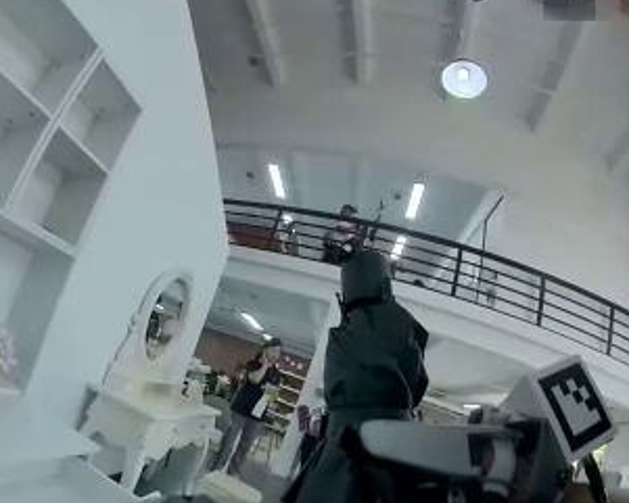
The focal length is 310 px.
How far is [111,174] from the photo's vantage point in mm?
964

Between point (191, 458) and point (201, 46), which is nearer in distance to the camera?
point (191, 458)

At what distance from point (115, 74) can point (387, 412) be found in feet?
4.02

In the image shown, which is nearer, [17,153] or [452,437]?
[452,437]

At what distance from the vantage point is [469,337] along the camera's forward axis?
13.585ft

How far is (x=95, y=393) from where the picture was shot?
1.23m

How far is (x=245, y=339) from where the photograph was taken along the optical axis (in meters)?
5.74

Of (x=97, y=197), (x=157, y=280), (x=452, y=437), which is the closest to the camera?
(x=452, y=437)

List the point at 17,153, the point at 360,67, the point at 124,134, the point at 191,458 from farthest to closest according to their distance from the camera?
1. the point at 360,67
2. the point at 191,458
3. the point at 124,134
4. the point at 17,153

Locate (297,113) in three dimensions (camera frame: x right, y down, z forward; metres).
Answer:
(-0.183, -2.389, 5.713)

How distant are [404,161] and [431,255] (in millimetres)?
1605

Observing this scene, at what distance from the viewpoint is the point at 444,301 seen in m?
4.24

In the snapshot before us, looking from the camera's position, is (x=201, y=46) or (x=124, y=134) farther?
(x=201, y=46)

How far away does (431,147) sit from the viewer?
5.85m

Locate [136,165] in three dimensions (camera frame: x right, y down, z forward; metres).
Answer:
(-0.807, -0.458, 1.389)

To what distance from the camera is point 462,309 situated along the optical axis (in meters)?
4.21

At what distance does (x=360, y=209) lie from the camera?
262.34 inches

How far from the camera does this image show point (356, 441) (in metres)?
0.18

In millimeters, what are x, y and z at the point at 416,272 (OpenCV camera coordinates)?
(1615, 289, 5333)

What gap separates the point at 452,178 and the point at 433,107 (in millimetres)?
1263

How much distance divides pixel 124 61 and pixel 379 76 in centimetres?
556.8

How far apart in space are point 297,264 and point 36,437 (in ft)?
12.69

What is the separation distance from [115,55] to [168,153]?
593 mm
